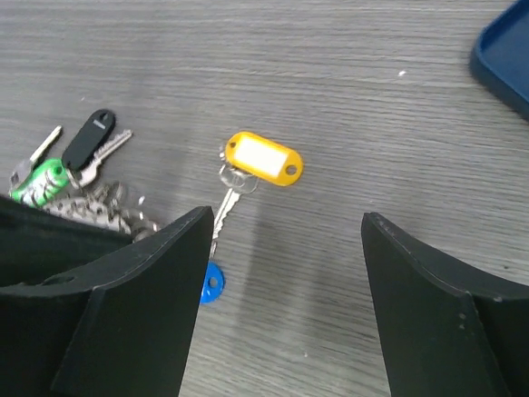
Query: Seen in this image, does the green-tagged key lie right or left of the gripper?
1) left
2) right
Result: 1
Query: To put the green-tagged key where the yellow tag is, should it go right or left in the photo?
1) left
2) right
Result: 2
Query: If the gripper travels 10 centimeters the way it's pointing, do its fingertips pass the point level with the yellow tag?
1) No
2) Yes
Result: 2
